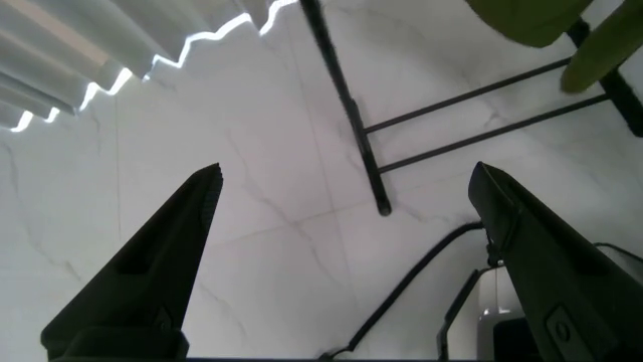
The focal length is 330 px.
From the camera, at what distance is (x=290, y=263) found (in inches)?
40.52

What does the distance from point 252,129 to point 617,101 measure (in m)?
1.125

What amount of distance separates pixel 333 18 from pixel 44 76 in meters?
1.167

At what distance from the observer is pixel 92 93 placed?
1425 mm

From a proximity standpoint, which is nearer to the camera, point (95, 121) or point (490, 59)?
point (490, 59)

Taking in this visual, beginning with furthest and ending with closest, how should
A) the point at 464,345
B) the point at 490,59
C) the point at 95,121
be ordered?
the point at 95,121 → the point at 490,59 → the point at 464,345

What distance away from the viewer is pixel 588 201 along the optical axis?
0.881 meters

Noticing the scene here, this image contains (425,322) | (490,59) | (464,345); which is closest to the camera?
(464,345)

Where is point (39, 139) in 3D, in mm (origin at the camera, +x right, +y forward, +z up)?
(-1272, 1458, 199)

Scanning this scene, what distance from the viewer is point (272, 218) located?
1.086m

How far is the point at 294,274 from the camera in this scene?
3.336 feet

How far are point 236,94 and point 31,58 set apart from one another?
0.780 m

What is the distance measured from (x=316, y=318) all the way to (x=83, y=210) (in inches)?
40.77

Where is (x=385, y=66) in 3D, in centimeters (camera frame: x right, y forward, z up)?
(22.7, 113.2, 40.3)

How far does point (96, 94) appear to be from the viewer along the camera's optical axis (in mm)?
1431

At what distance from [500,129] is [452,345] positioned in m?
0.659

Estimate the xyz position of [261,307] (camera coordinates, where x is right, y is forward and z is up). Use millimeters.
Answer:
(-182, 1013, -387)

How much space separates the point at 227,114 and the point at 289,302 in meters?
0.722

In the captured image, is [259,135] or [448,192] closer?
[448,192]

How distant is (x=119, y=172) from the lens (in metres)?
1.299

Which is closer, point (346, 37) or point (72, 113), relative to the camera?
point (346, 37)

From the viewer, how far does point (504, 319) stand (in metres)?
0.612

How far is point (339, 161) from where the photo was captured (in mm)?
1082
